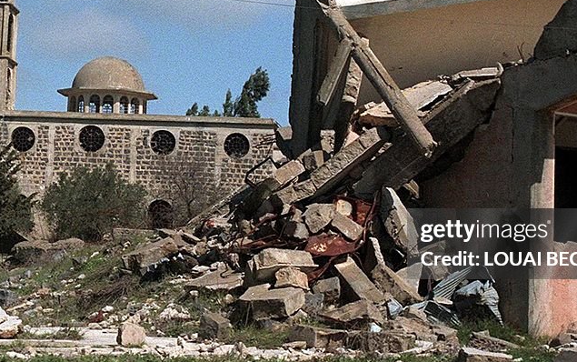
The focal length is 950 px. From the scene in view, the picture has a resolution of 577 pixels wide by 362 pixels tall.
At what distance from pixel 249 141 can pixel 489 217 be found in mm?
25266

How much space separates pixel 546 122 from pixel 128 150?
27.6 m

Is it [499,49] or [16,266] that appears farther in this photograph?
[16,266]

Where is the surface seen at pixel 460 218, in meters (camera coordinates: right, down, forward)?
(2.24, 0.49, 12.38)

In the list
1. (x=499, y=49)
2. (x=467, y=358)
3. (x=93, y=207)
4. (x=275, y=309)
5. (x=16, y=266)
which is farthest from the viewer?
(x=93, y=207)

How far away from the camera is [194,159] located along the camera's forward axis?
120 feet

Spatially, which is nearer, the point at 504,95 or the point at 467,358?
the point at 467,358

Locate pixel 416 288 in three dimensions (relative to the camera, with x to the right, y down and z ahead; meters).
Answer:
(1.56, 1.31, 11.65)

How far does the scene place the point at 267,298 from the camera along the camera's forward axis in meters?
10.5

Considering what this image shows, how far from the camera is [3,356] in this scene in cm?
842

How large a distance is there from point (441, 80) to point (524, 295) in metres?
4.85

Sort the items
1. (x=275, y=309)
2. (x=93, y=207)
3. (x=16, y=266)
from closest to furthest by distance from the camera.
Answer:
(x=275, y=309), (x=16, y=266), (x=93, y=207)

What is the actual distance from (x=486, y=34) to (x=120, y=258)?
7018mm

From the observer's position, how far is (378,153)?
13.3 meters

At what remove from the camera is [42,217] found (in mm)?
35160

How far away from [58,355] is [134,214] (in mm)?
25022

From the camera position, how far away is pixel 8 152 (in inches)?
1448

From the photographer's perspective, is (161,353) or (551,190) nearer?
(161,353)

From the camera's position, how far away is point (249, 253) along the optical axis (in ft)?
42.1

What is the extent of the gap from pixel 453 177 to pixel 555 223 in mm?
1706

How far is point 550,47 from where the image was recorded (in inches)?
420

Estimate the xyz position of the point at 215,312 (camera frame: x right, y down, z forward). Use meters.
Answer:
(-0.84, 1.52, 11.15)

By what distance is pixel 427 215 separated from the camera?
508 inches
